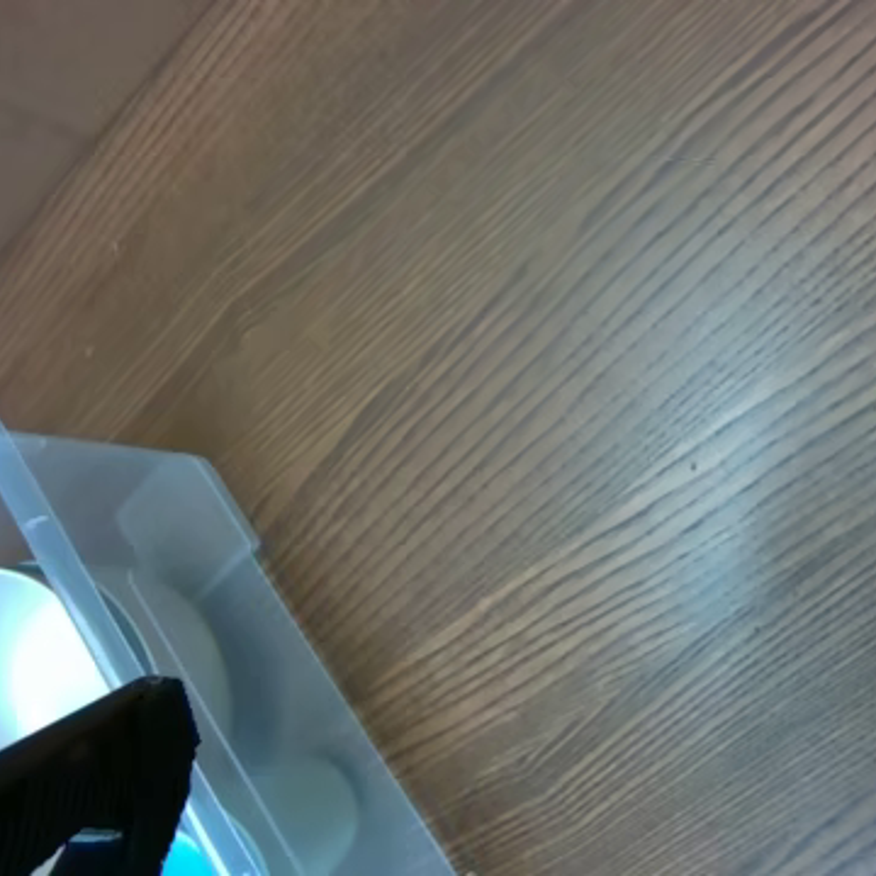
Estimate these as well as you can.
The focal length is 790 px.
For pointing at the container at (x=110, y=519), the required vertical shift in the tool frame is down.
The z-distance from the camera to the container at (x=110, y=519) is 14.6 inches.
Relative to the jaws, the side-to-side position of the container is 8.3 inches left.
